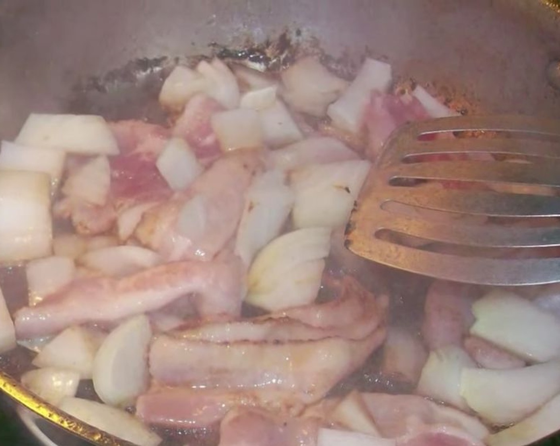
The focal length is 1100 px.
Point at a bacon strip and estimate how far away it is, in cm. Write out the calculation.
Position in the image: (135, 296)
Edge pixels: (14, 317), (241, 278)
Apparent size = √((241 - 14)² + (317 - 278)²) = 230 px
Actual size ≈ 6.9 cm
Distance from the camera = focal length × actual size / apparent size = 1100 × 6.9 / 230 = 33.0 cm
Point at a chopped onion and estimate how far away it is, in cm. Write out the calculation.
Position in the image: (69, 133)
Edge pixels: (19, 130), (116, 140)
Apparent size = √((116 - 19)² + (140 - 130)²) = 98 px
Actual size ≈ 3.3 cm
Distance from the camera = focal length × actual size / apparent size = 1100 × 3.3 / 98 = 37.0 cm
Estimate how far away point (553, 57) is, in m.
0.365
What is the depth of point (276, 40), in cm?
41.2
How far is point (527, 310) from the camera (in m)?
0.330
